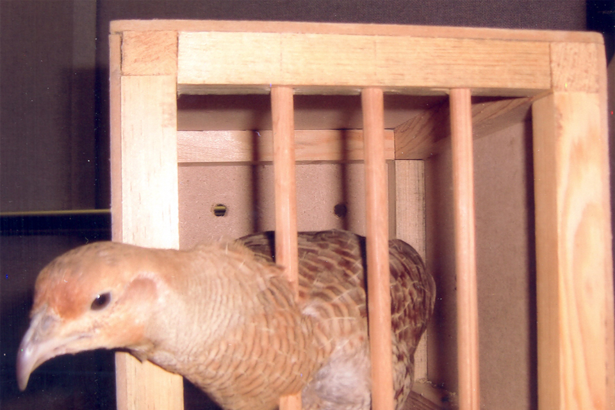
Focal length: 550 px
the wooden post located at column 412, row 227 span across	1.8 cm.
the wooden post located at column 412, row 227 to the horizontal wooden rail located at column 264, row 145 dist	11.4 cm.
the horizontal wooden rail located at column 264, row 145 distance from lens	33.1 cm.
